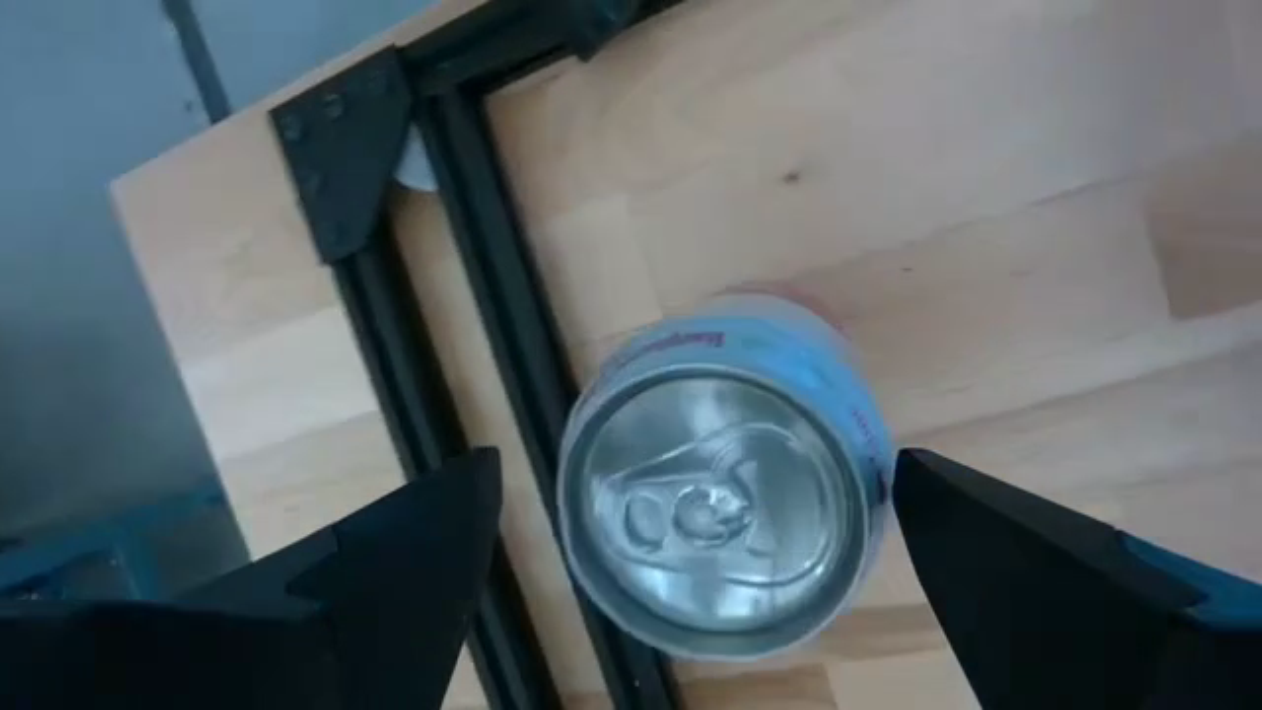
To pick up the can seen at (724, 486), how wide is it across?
Roughly 64 mm.

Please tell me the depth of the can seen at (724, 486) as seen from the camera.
Roughly 111 mm.

